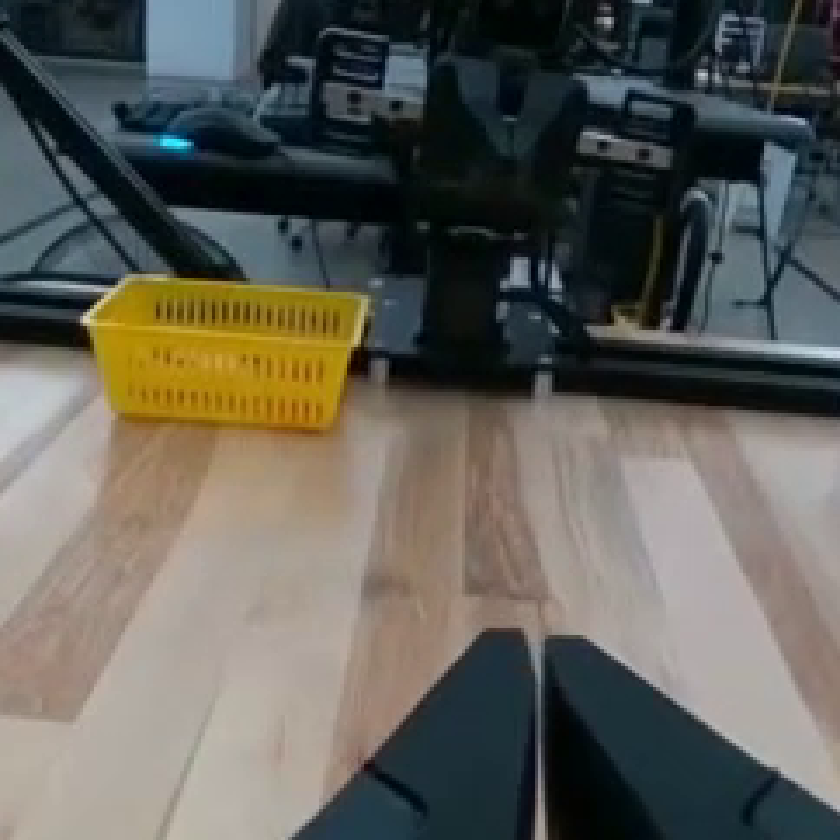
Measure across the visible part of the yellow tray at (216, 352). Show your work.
True span ≈ 14.1 cm
Edges: (93, 344), (350, 361)
Span in pixels = sqrt((350 - 93)^2 + (361 - 344)^2) = 258 px
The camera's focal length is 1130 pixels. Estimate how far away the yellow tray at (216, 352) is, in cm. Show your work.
Depth = focal length * true span / span in pixels = 1130 * 14.1 / 258 = 61.8 cm
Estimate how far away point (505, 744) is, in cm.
8.0
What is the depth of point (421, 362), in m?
0.731
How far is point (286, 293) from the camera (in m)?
0.709
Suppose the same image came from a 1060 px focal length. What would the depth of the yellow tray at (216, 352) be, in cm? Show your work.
Depth = focal length * true span / span in pixels = 1060 * 14.1 / 258 = 57.9 cm
